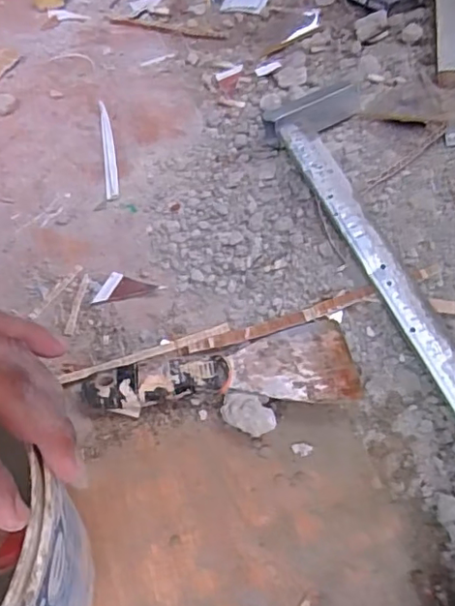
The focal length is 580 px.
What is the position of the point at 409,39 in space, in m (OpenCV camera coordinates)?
(0.199, -0.289, 0.637)

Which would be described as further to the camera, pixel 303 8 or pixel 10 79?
pixel 303 8

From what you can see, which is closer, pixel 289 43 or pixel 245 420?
pixel 245 420

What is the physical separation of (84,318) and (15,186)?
0.568 feet

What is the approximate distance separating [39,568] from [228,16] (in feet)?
2.148

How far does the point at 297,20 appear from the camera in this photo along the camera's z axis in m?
0.680

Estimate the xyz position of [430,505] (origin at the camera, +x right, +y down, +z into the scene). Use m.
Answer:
(0.137, 0.137, 0.417)

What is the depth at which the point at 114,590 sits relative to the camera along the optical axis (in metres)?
0.381

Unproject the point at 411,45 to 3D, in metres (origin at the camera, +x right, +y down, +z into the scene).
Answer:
(0.199, -0.279, 0.632)

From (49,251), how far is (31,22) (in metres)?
0.366

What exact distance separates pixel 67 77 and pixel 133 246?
0.253 meters

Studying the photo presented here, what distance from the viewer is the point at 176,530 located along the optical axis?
0.402 m

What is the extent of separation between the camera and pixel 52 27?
690mm

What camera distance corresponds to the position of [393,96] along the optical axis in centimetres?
57.4

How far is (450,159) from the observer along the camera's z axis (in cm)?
52.2

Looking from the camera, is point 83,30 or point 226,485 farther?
point 83,30

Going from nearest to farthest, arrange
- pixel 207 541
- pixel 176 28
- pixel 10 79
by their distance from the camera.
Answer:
pixel 207 541, pixel 10 79, pixel 176 28

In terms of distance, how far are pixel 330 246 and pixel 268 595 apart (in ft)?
0.876

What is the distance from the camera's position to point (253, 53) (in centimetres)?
65.9

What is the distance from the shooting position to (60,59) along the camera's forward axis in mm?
653

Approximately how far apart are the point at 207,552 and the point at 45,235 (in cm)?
30.5

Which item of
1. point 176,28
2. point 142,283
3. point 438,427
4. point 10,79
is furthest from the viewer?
point 176,28

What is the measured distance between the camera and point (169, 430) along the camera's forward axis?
0.437 meters
